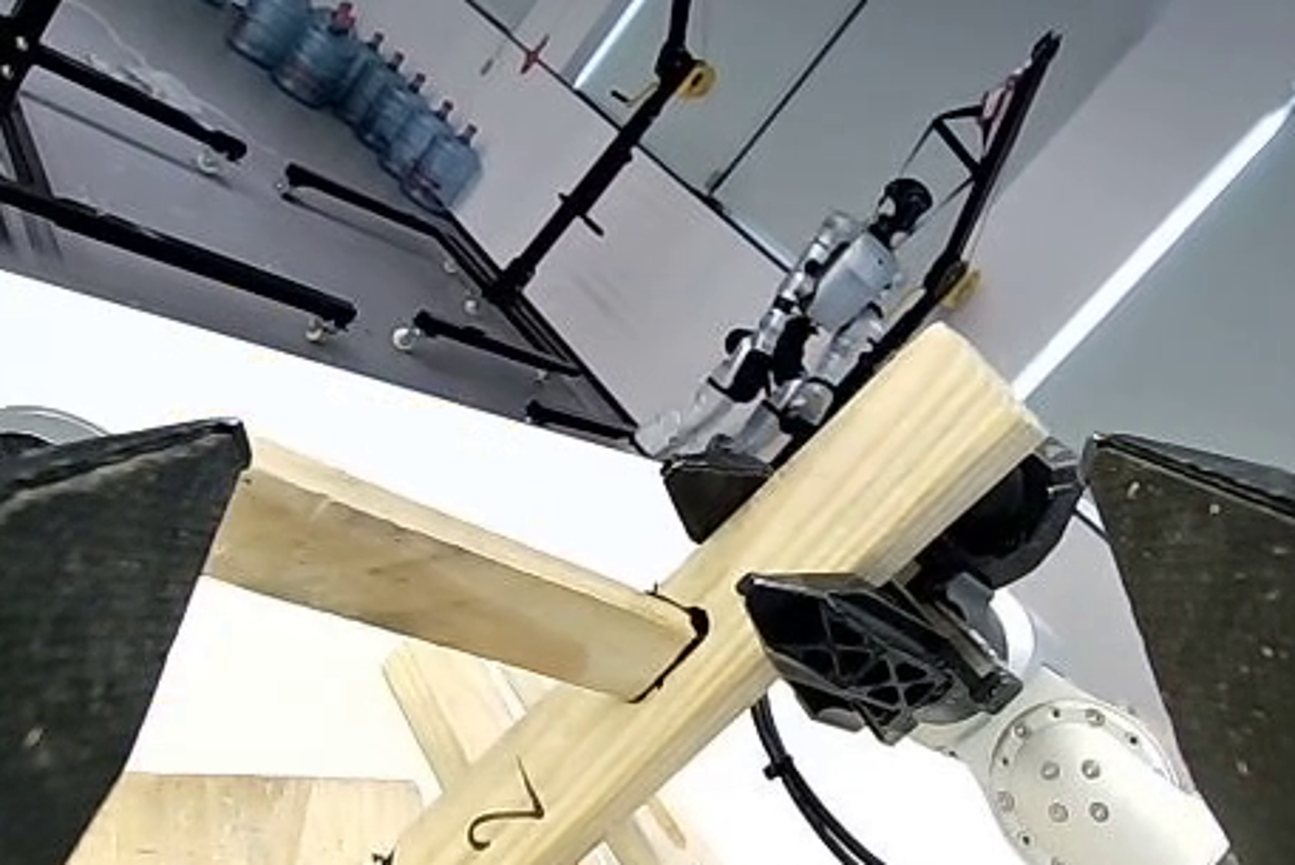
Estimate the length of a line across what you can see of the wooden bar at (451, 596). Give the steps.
Actual span ≈ 2.7 cm
Opposite edges: (436, 642), (475, 526)
Apparent span = √((475 - 436)² + (642 - 526)²) = 122 px
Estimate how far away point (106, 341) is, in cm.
41.9
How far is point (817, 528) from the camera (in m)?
0.207
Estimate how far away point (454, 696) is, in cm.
34.6
